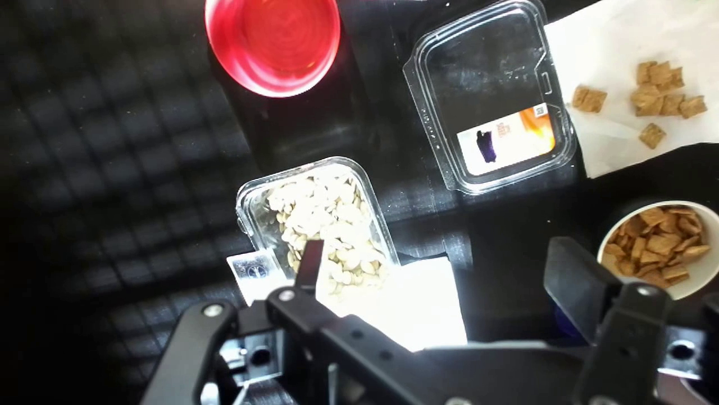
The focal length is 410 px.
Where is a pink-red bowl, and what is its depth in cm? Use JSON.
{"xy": [273, 37], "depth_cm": 41.5}
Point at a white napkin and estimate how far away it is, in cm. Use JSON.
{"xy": [622, 32], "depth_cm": 37.4}
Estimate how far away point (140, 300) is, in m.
0.586
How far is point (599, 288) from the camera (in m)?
0.127
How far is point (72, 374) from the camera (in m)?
0.670
